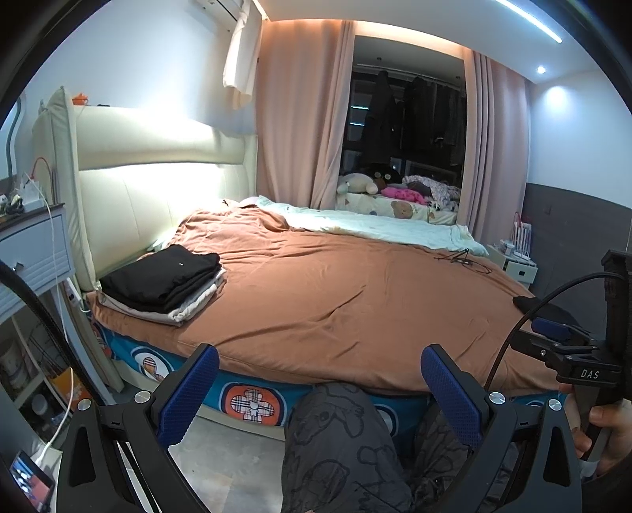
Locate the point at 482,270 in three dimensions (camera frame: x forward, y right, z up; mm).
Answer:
(1079, 875, 12)

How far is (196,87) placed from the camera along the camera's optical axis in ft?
3.319

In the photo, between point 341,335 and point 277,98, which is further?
point 277,98

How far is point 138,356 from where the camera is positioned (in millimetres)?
482

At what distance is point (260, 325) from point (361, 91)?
2803 mm

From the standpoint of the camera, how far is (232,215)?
1136 mm

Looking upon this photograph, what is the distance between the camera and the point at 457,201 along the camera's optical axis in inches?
76.20

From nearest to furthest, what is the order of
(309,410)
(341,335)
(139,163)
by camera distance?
(309,410)
(341,335)
(139,163)

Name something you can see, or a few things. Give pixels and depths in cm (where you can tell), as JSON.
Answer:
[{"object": "small cabinet", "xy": [518, 268], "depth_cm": 149.5}, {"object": "nightstand", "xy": [31, 252]}, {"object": "cable", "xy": [462, 260]}, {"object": "orange-brown cover", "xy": [355, 292], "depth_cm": 75.4}, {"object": "pale green quilt", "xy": [375, 229], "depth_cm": 148.5}]

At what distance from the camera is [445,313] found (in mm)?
659

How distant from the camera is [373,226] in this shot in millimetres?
1542

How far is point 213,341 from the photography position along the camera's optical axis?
0.451 m

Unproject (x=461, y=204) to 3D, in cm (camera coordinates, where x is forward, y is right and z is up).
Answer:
(182.1, 126.2, 59.6)

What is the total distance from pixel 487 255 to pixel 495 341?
1124mm

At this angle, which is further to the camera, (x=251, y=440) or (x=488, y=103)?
(x=488, y=103)

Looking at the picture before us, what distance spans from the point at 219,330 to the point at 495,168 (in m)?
2.411

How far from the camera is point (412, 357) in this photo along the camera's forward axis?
478mm

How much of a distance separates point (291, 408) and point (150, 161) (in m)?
1.099
